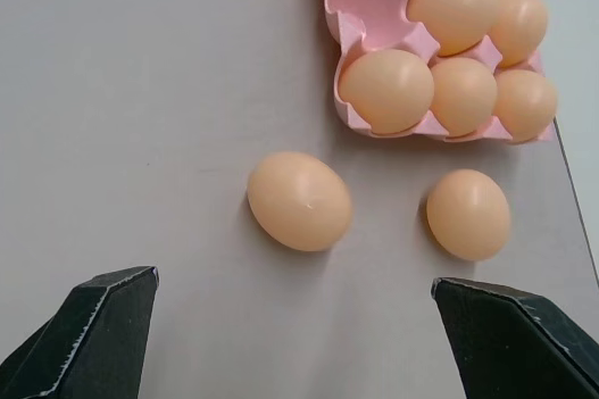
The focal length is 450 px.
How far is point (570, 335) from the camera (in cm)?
6.6
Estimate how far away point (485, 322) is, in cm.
8.1
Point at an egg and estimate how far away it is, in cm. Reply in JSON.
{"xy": [299, 199], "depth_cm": 17.9}
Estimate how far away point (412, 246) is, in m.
0.224
